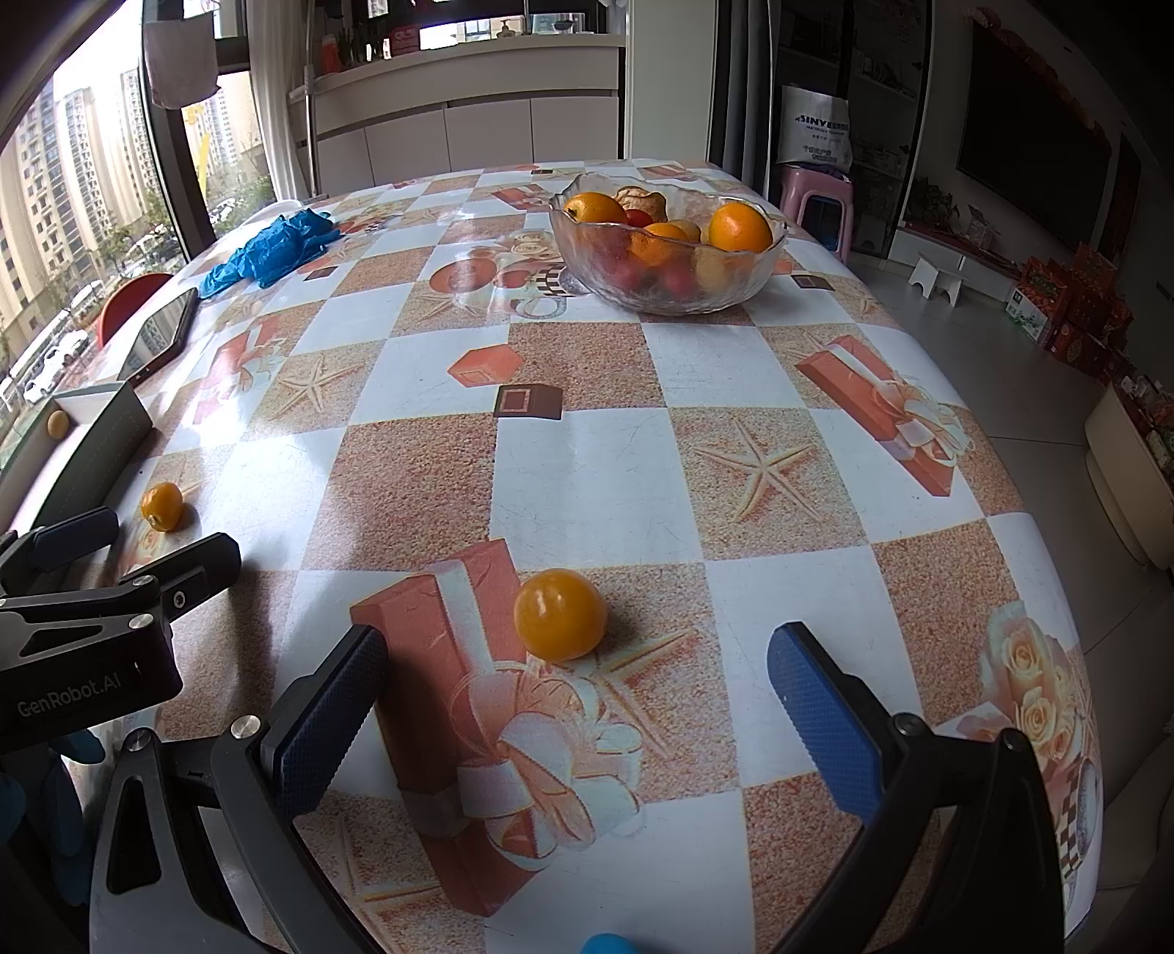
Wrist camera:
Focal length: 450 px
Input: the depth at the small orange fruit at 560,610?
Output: It's about 100mm away.
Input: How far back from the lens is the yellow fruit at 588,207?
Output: Looks like 188mm.
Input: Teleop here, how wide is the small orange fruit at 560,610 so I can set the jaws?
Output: Something like 22mm.
